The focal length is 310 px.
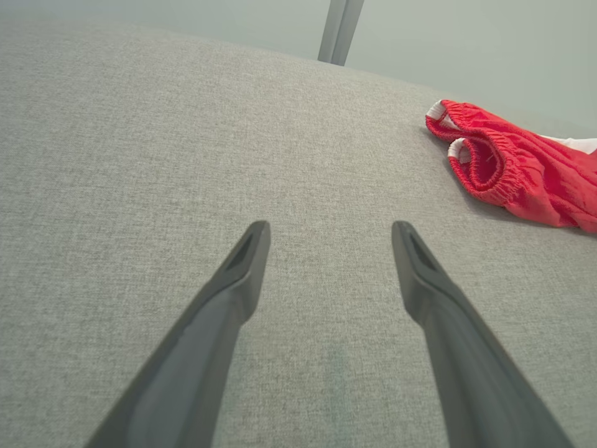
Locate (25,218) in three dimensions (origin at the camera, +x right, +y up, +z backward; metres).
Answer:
(-0.145, 0.003, -0.165)

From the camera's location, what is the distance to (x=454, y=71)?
2.412 ft

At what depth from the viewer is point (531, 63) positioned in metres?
0.721

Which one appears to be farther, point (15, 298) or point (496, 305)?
point (496, 305)

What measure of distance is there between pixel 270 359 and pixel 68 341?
8.9 cm

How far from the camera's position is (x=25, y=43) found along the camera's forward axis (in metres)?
0.275

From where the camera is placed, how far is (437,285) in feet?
0.243

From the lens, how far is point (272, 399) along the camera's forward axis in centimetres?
14.0

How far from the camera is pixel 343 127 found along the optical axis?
27.4 centimetres

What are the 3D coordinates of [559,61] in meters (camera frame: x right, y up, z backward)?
(0.704, 0.437, -0.718)

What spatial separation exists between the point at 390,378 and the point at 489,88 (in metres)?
0.907

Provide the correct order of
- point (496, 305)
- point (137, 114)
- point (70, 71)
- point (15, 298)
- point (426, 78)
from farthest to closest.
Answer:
point (426, 78) → point (70, 71) → point (137, 114) → point (496, 305) → point (15, 298)

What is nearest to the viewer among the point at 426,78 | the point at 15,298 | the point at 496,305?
the point at 15,298

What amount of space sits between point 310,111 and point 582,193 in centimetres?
25.0

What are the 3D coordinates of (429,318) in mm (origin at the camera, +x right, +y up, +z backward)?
(33, -24, -74)

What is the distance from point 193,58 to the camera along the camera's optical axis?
312mm

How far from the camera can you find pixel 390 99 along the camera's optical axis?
34.2 cm

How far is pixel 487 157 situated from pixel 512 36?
0.688 m

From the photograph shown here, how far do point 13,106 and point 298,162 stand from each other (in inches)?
8.08

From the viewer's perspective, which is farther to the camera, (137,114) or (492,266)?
(137,114)

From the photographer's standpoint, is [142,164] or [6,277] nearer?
[6,277]

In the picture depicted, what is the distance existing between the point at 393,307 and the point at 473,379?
0.121 meters

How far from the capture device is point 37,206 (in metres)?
0.170
